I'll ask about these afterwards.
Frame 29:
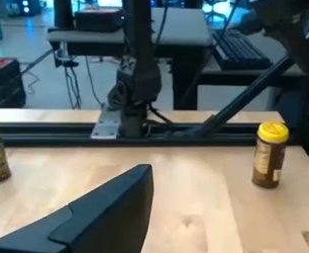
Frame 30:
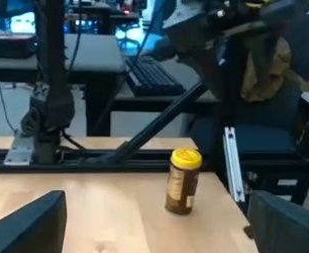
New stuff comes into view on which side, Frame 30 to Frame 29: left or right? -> left
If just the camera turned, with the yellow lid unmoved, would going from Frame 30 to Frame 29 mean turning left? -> yes
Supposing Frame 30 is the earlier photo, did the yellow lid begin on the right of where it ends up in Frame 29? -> no
